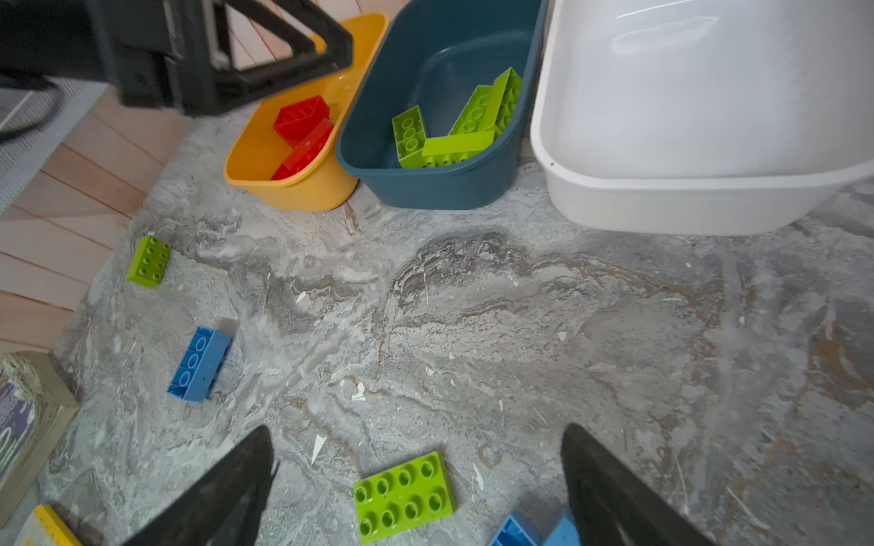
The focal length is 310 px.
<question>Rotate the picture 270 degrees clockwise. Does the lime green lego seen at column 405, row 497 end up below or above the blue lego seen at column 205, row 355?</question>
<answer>above</answer>
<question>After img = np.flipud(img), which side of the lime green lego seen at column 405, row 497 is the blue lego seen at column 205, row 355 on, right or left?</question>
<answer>left</answer>
